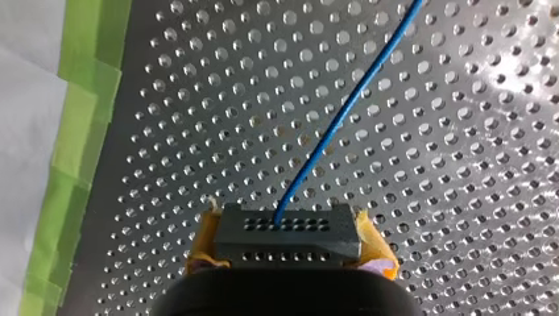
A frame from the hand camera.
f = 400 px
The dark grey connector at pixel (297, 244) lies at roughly 12.0 cm from the camera.
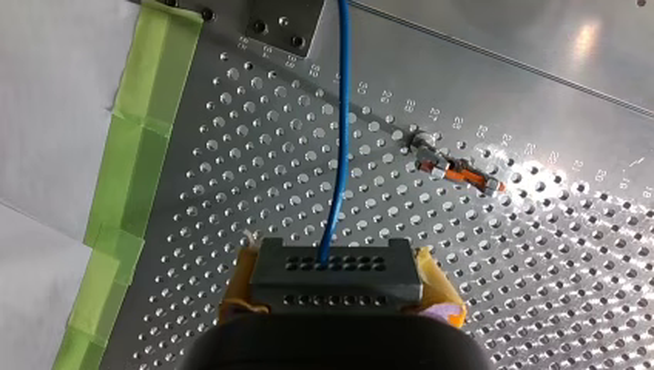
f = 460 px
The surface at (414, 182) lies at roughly 37.8 cm from the camera.
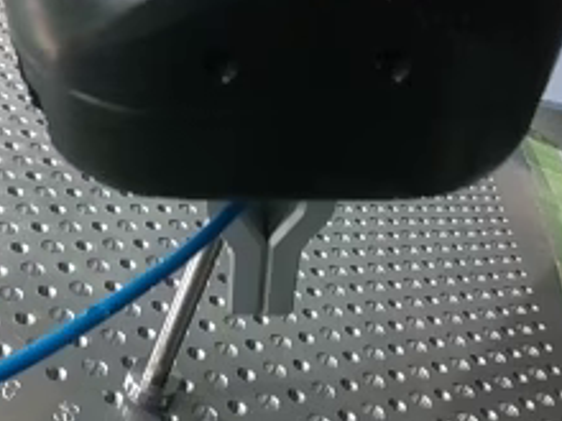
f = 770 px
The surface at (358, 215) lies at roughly 45.4 cm from the camera.
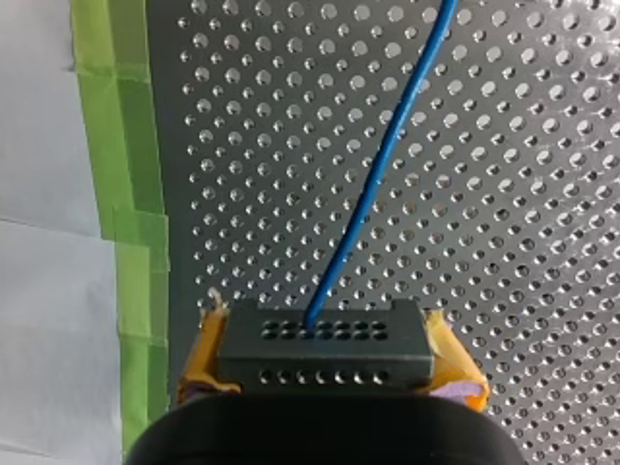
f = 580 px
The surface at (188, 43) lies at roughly 37.3 cm from the camera.
